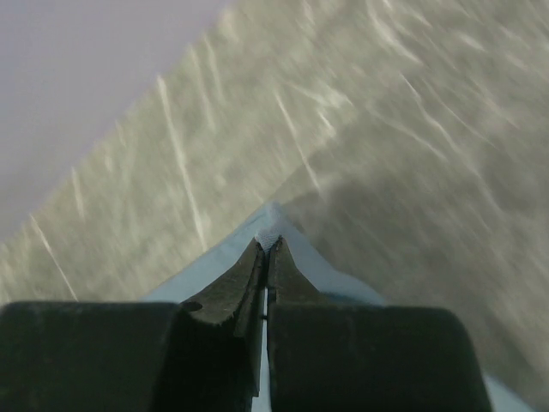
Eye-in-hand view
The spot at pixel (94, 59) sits 29.0 centimetres from the camera.
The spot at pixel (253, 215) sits 28.7 centimetres from the camera.
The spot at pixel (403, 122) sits 24.4 centimetres from the camera.
